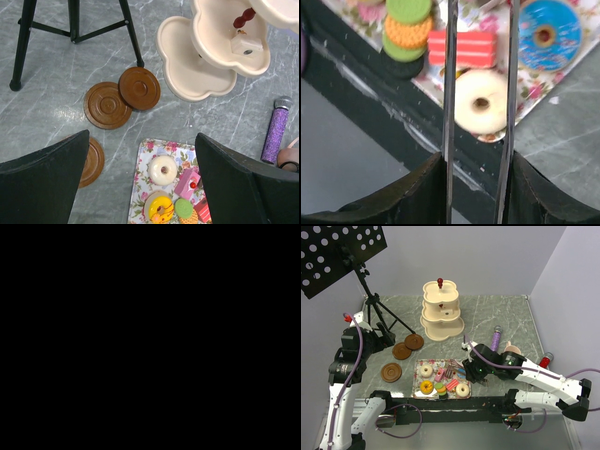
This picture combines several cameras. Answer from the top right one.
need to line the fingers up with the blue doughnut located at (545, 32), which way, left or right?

Hmm, right.

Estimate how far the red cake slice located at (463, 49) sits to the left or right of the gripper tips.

1.9 centimetres to the left, roughly.

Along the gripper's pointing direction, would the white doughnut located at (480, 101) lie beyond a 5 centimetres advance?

Yes.

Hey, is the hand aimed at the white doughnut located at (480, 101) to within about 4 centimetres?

No.

